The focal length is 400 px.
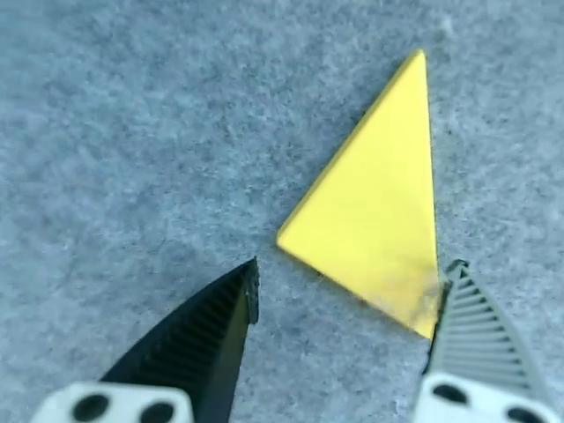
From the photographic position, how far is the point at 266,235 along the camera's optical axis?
133 mm

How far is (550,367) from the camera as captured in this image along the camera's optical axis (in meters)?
0.147

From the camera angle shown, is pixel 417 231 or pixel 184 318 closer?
pixel 184 318

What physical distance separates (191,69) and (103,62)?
0.99 inches

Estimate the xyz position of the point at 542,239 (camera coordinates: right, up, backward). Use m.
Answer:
(0.084, -0.009, -0.128)

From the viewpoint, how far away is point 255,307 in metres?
0.123

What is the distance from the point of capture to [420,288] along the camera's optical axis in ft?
0.429

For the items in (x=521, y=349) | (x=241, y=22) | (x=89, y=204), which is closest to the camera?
(x=521, y=349)

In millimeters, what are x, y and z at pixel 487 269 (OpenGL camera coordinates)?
(69, -19, -133)

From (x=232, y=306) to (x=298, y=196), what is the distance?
0.040 meters

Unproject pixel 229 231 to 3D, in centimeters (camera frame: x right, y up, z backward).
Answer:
(-1.7, -0.7, -13.2)

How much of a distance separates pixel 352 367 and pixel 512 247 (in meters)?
0.071

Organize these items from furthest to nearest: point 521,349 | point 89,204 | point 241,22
point 89,204 > point 241,22 > point 521,349

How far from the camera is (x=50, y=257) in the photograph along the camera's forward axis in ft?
0.456

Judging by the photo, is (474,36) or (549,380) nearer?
(474,36)

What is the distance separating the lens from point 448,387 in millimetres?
77

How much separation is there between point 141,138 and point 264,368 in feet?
0.315

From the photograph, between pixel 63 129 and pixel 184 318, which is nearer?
pixel 184 318

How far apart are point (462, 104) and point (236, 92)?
0.064 metres

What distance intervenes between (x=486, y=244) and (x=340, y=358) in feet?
0.217

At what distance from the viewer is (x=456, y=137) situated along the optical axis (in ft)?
0.384

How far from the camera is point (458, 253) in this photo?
132 mm

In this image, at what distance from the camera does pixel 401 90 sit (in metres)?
0.108
